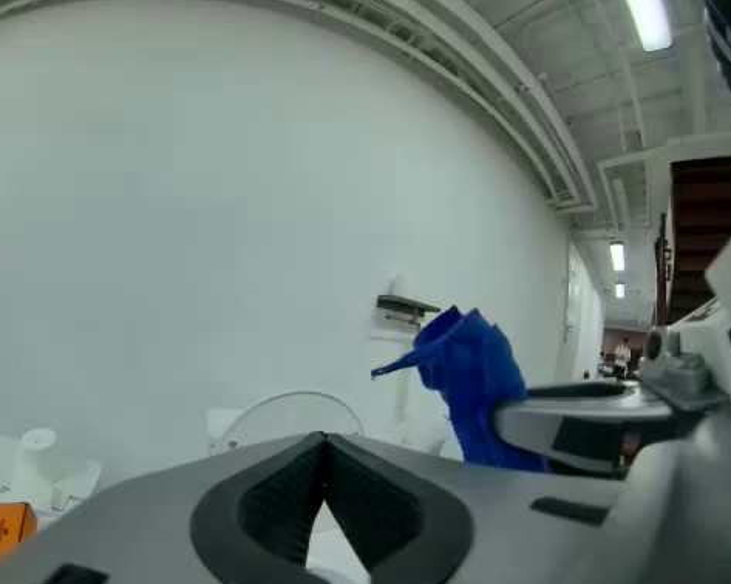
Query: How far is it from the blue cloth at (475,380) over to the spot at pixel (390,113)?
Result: around 1359 mm
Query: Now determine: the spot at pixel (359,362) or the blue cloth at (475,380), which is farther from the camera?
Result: the spot at pixel (359,362)
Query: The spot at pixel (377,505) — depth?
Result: around 63 mm
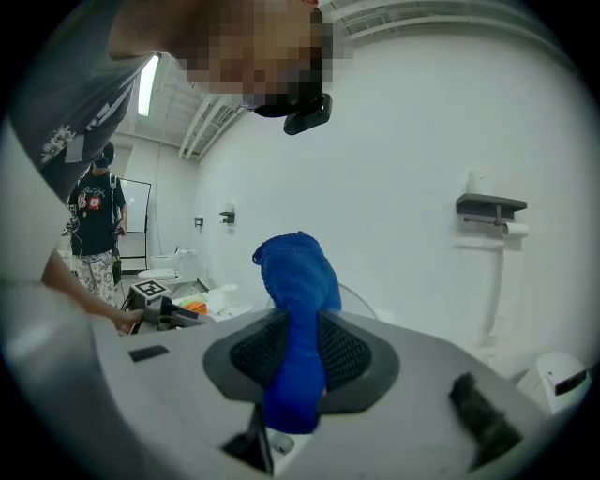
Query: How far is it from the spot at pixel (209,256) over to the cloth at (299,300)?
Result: around 2102 mm
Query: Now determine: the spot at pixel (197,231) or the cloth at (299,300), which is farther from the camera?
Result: the spot at pixel (197,231)
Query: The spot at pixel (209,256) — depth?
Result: around 1755 mm
